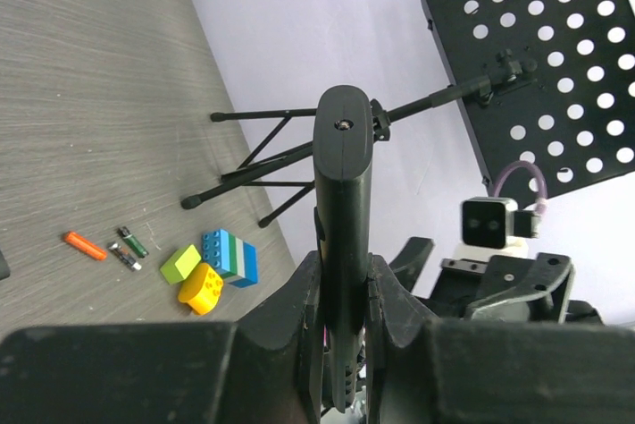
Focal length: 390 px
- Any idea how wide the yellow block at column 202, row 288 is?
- ~4.8cm
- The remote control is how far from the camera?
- ~8.4cm
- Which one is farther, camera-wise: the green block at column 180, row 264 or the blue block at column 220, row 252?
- the blue block
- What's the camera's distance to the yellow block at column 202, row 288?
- ~48.6cm
